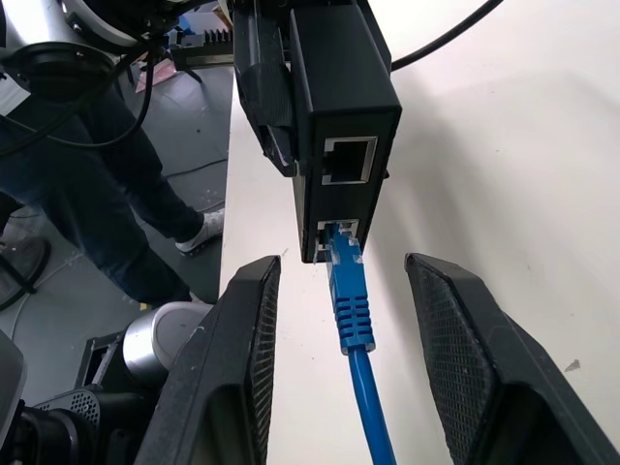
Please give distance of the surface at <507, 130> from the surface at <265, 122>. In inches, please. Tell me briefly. A string stretched from the surface at <507, 130> to the surface at <265, 122> would measure 7.8 inches.
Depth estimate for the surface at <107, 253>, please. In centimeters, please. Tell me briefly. The distance between the lens and the surface at <107, 253> is 84.7 centimeters.
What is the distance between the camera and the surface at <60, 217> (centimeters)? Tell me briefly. The z-distance from the camera to the surface at <60, 217> is 74.9 centimeters.
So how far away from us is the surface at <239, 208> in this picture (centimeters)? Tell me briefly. Along the camera's viewing axis, the surface at <239, 208> is 29.1 centimeters out.
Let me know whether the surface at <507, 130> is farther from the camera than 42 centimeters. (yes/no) no
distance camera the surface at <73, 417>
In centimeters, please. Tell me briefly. Relative to the camera, the surface at <73, 417> sits at a depth of 29.3 centimeters.
